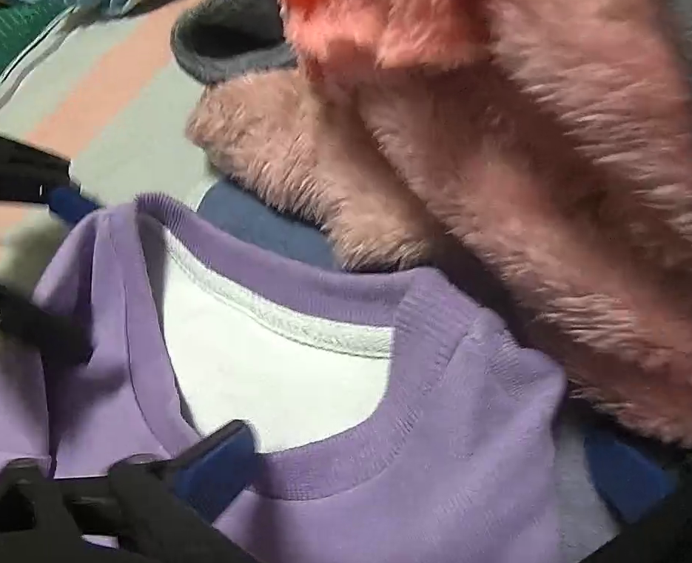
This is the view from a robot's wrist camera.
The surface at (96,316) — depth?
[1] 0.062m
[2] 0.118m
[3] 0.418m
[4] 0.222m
4

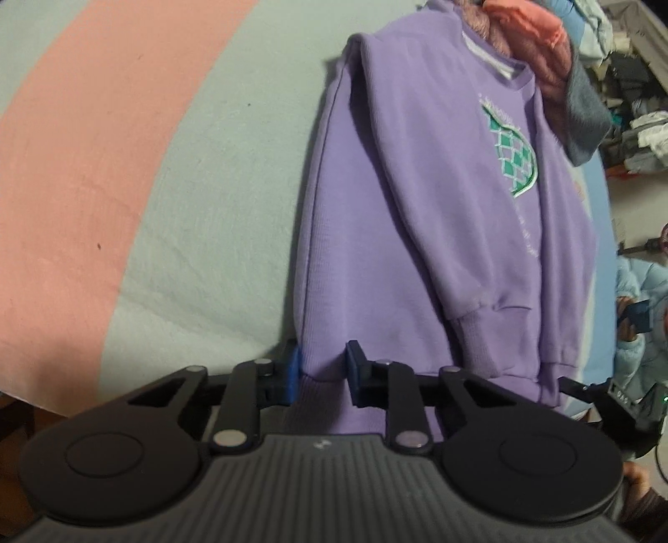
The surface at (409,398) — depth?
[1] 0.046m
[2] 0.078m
2

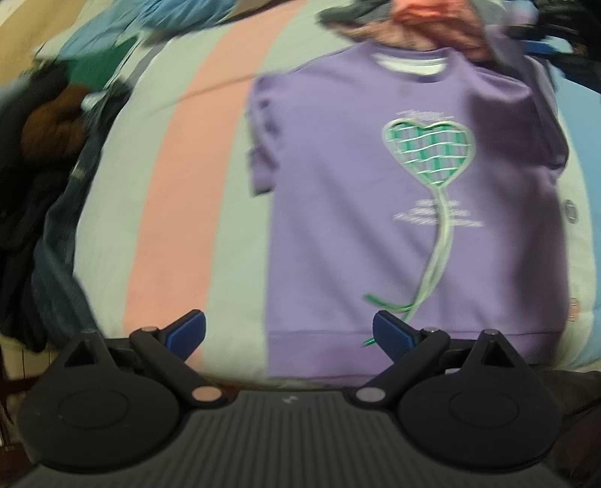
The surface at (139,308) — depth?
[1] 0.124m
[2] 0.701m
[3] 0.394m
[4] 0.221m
3

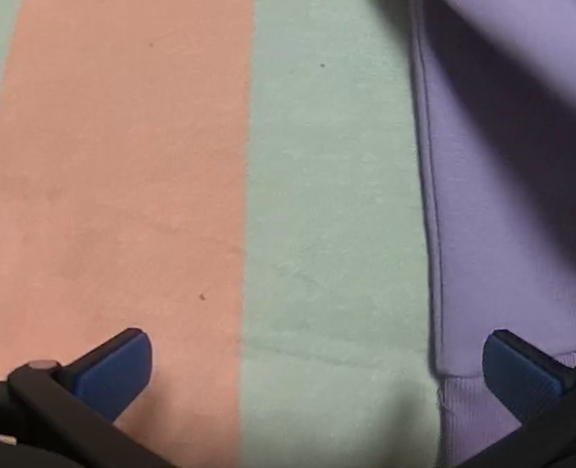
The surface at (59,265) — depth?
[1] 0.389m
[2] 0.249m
2

